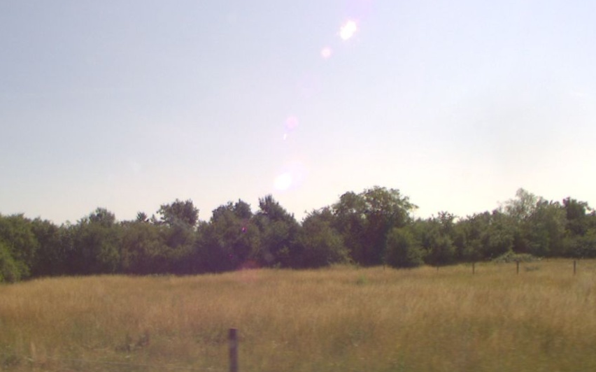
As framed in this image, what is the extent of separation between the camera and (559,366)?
12147 millimetres

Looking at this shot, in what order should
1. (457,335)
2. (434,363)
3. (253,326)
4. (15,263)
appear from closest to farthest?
1. (434,363)
2. (457,335)
3. (253,326)
4. (15,263)

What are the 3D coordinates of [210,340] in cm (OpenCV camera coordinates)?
(-239, 410, 1860)

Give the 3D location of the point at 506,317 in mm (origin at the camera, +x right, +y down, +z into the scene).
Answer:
(5501, 3404, 18862)

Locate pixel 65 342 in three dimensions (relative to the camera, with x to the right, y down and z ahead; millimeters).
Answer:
(-6288, 4019, 17686)

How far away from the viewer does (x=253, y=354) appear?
1600cm

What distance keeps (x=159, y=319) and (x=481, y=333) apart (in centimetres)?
966

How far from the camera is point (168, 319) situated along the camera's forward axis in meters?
21.1

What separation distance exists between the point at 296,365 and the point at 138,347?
4511mm

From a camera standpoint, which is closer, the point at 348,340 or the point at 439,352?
the point at 439,352

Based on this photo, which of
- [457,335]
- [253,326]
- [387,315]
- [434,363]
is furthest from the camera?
[253,326]

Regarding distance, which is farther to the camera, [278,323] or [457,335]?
[278,323]

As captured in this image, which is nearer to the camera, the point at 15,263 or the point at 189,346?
the point at 189,346

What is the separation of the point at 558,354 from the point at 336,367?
502 centimetres

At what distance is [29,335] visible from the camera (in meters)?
19.8

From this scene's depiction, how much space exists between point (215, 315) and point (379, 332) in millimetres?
6861

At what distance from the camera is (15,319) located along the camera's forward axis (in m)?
22.5

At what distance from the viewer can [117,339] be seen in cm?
1875

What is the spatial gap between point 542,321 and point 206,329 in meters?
9.09

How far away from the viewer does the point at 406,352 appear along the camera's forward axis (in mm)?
15058

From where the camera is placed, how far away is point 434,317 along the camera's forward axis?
17161 millimetres

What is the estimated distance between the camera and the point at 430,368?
43.2ft

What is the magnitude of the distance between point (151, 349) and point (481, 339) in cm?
795
